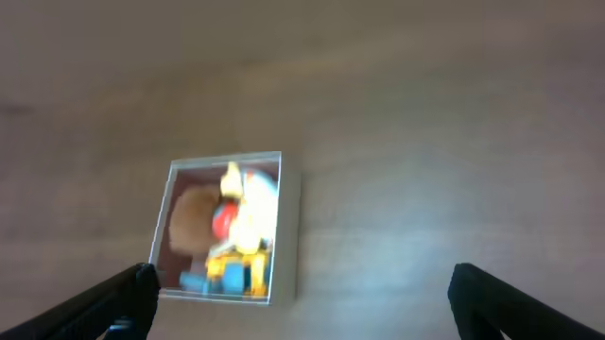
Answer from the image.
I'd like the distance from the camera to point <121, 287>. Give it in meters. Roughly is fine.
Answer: approx. 0.08 m
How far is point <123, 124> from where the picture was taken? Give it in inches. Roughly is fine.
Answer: approx. 28 in
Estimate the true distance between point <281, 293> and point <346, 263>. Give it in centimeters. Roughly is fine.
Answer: approx. 10 cm
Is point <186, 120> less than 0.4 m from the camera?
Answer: no
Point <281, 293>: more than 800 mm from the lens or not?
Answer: no
